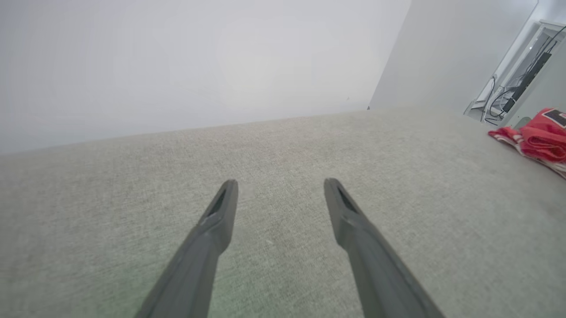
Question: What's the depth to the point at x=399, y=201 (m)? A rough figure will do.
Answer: 0.19m

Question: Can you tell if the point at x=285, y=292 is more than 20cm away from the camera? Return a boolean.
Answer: false

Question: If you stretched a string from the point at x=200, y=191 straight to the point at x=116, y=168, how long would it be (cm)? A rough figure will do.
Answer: 8cm

